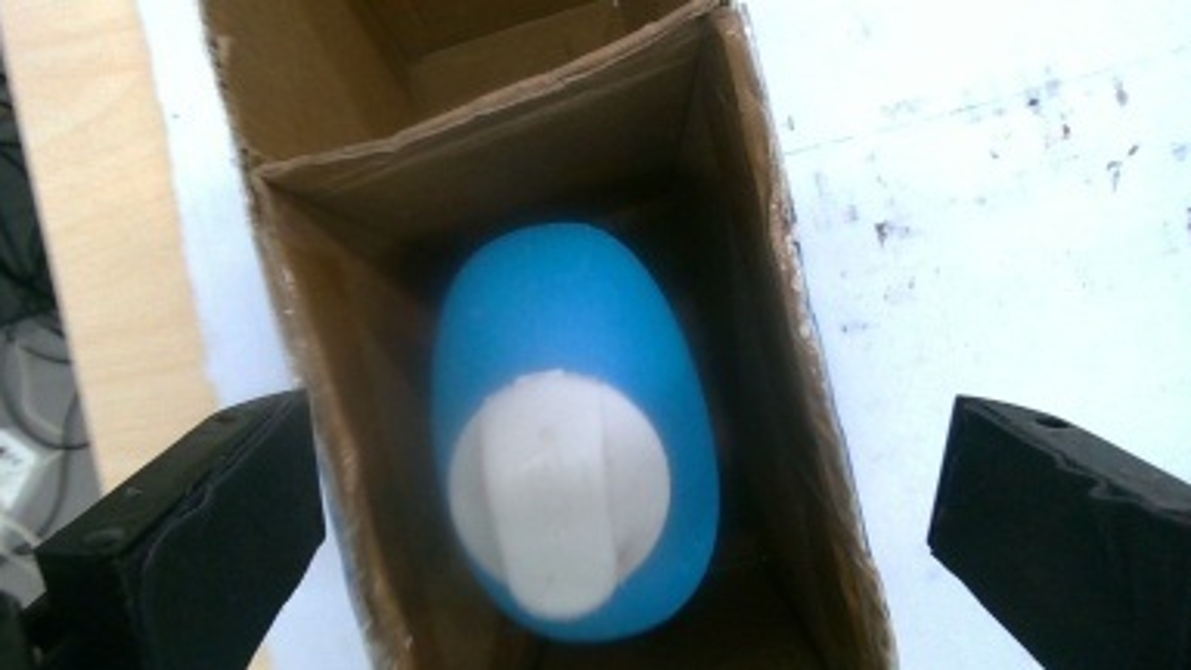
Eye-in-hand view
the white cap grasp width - 1.2 inches
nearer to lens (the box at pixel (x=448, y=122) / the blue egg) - the blue egg
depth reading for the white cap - 3.5 inches
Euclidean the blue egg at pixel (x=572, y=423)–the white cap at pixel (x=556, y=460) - 0.2 inches
